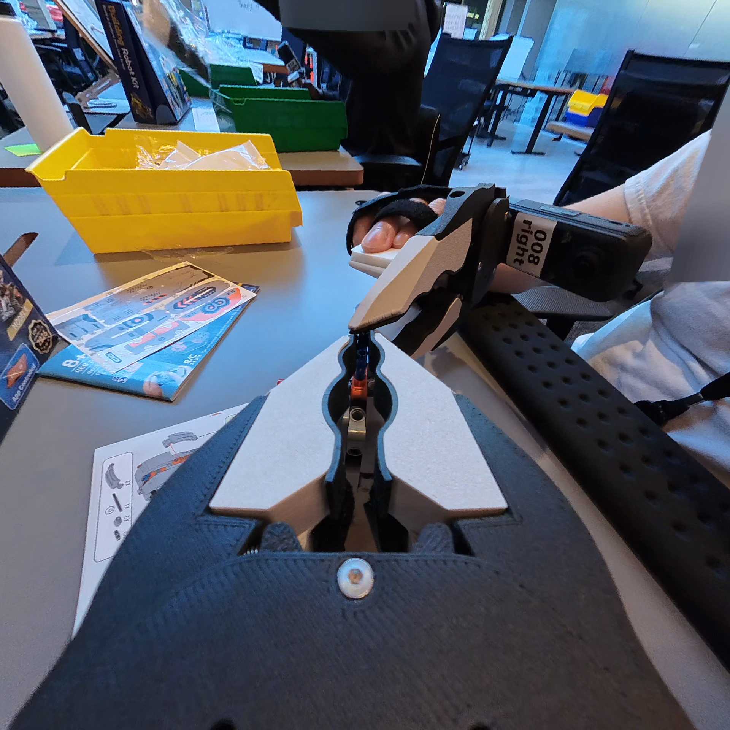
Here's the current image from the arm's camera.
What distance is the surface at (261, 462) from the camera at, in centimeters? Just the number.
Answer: 7.4
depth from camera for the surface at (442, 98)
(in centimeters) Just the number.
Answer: 113.6
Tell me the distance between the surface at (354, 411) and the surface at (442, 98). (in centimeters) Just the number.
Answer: 144.9
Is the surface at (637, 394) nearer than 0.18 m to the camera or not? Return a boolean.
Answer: False
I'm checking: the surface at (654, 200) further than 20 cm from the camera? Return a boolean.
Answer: True
